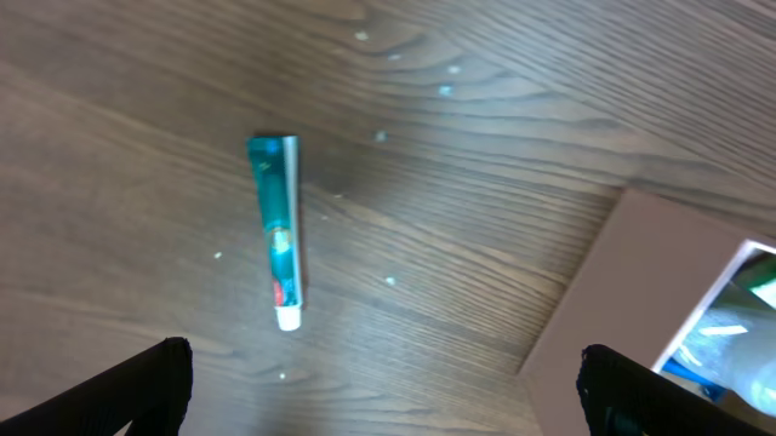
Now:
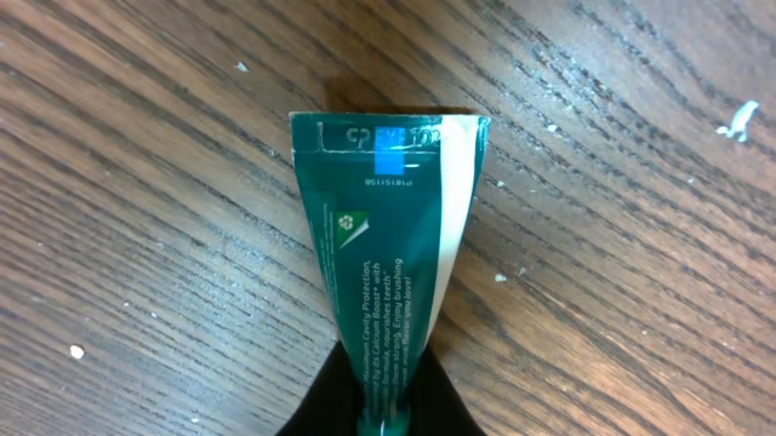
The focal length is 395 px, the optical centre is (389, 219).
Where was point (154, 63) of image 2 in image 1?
[227, 159]
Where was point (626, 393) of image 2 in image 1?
[393, 226]
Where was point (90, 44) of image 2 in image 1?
[210, 158]
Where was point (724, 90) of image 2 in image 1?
[370, 130]
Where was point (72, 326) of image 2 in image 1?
[212, 246]
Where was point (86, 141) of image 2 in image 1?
[211, 184]
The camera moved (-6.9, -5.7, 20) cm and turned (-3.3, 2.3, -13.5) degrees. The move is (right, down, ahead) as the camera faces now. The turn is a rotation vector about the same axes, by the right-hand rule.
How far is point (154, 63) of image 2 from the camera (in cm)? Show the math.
In image 1: (227, 159)
Lens distortion: small
Without the rotation = (227, 159) rotated by (3.3, -2.3, 13.5) degrees = (228, 95)
Shift in x = 228 − 154 = 74 px
Pixels from centre = 228 − 389 = -161 px
Depth = (focal length × move right − pixels from centre × move ahead) / shift = (395 × (-6.9) − (-161) × 20) / 74 = (-2725.5 − (-3220)) / 74 = 494.5 / 74 = 6.7 cm
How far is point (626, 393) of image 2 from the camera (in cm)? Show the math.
In image 1: (393, 226)
Lens distortion: small
Without the rotation = (393, 226) rotated by (3.3, -2.3, 13.5) degrees = (378, 202)
Shift in x = 378 − 626 = -248 px
Pixels from centre = 378 − 389 = -11 px
Depth = (focal length × move right − pixels from centre × move ahead) / shift = (395 × (-6.9) − (-11) × 20) / (-248) = (-2725.5 − (-220)) / (-248) = -2505.5 / (-248) = 10.1 cm
